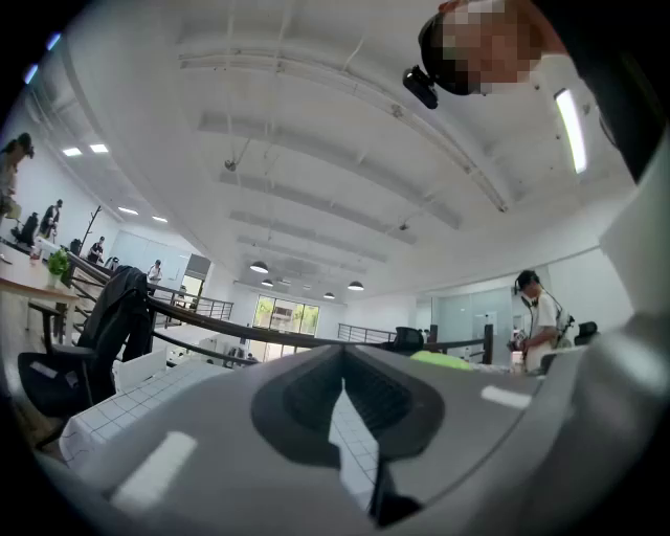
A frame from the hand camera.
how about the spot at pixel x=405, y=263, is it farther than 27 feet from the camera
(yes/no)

No.

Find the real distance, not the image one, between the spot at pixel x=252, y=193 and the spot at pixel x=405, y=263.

14.5 feet.

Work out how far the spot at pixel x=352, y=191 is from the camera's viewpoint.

9.7 feet.

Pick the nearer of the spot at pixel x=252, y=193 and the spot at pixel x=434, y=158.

The spot at pixel x=434, y=158.

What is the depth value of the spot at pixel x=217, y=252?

12.8 feet.

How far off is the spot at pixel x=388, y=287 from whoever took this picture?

15.7 feet.

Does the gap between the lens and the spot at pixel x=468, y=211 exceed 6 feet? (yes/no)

Yes.

